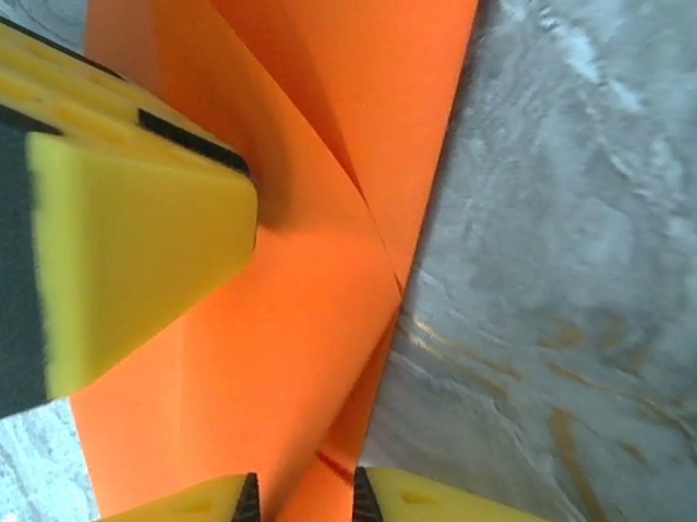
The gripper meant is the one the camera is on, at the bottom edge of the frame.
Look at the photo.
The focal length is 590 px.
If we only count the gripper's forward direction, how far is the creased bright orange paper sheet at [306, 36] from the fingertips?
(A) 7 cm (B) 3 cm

B

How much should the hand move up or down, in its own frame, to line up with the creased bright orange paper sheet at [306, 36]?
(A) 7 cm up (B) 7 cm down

A

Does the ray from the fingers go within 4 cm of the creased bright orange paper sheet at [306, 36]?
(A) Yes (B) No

B

